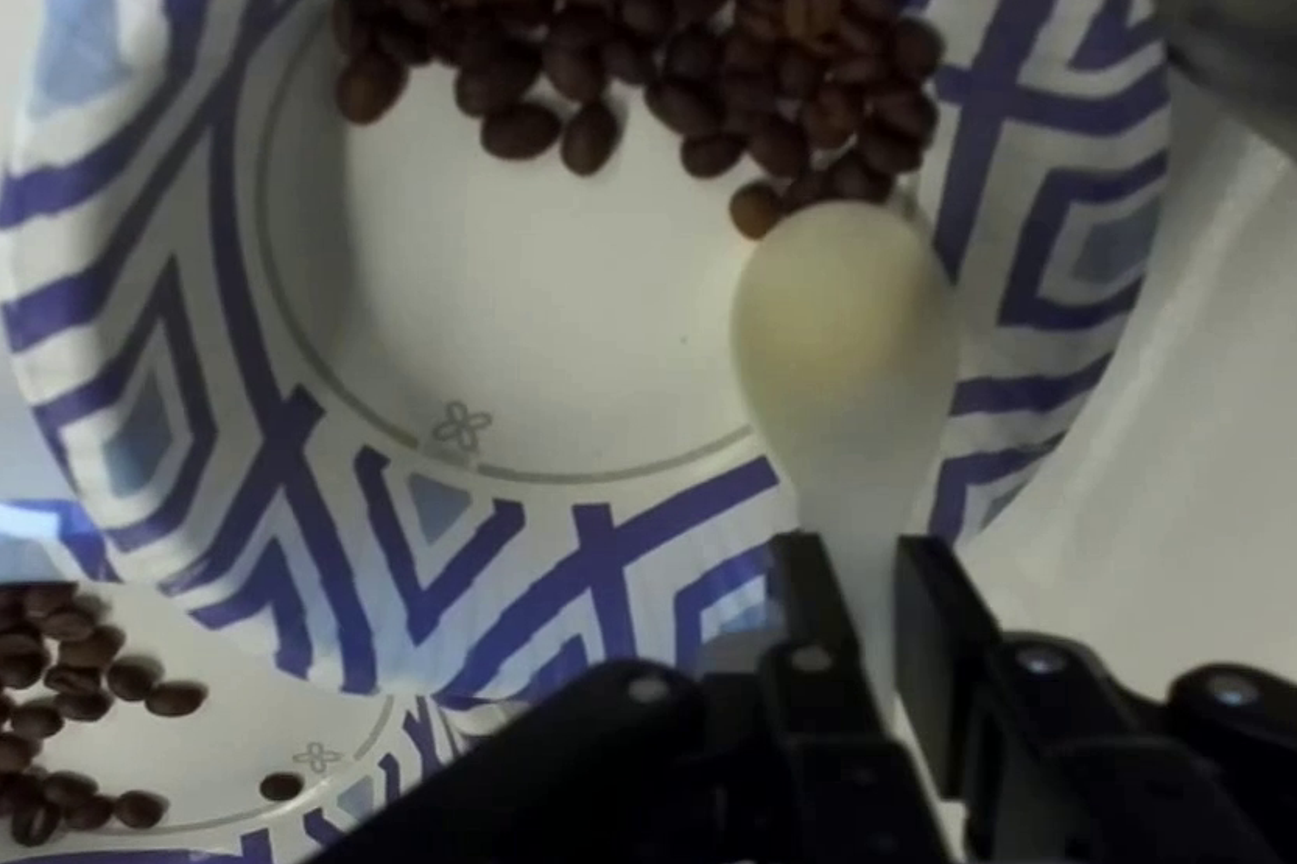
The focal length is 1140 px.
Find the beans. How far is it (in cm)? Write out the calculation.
Location: (759, 83)
Opposite edges: (333, 85), (925, 85)
Apparent size = 925 - 333 = 592 px
Physical size ≈ 7.8 cm
Depth = focal length * physical size / apparent size = 1140 * 7.8 / 592 = 15.0 cm
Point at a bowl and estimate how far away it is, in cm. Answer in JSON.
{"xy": [517, 293], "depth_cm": 17.8}
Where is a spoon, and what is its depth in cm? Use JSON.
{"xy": [847, 379], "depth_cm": 17.1}
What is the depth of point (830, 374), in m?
0.172
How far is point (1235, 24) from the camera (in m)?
0.129
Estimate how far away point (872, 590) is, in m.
0.165
